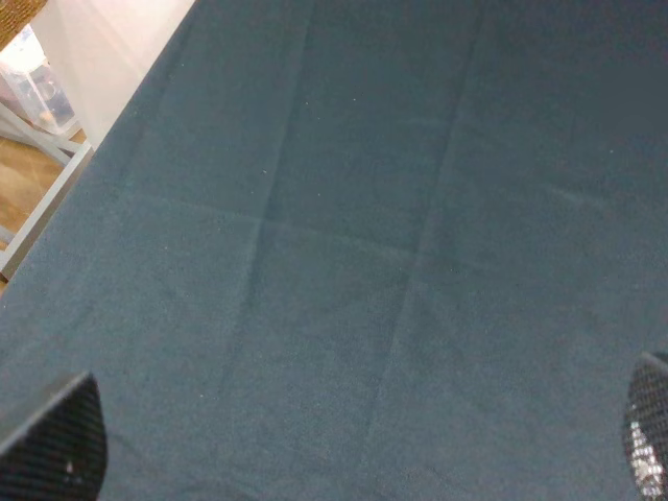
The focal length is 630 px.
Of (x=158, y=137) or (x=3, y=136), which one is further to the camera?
(x=3, y=136)

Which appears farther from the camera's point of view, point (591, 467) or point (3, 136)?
point (3, 136)

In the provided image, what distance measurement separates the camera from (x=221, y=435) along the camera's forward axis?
0.336 meters

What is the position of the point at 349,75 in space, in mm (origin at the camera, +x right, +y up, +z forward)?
(7, 132, 470)

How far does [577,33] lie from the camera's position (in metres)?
0.496

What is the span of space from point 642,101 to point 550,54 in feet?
0.247

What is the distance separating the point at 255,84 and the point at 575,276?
0.847ft

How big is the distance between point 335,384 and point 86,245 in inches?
6.96

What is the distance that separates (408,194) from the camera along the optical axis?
415mm

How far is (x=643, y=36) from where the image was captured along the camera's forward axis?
1.631 ft

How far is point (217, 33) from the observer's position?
490mm

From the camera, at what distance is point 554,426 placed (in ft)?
1.119

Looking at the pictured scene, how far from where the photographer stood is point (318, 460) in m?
0.330

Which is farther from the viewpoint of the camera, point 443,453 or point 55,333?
point 55,333

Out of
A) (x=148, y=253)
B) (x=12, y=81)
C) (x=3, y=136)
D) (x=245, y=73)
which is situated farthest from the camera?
(x=3, y=136)

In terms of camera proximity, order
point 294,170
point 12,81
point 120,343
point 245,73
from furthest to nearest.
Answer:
point 12,81
point 245,73
point 294,170
point 120,343

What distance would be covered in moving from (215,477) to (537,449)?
0.550 feet

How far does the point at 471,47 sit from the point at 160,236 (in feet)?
0.899

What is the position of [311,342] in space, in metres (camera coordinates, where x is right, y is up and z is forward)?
(-0.016, -0.051, 0.362)

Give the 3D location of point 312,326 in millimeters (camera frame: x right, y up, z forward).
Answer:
(-16, -42, 367)

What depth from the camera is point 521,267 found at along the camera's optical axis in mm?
389

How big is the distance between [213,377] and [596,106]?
12.80 inches

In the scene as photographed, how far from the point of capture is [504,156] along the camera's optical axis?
433 mm
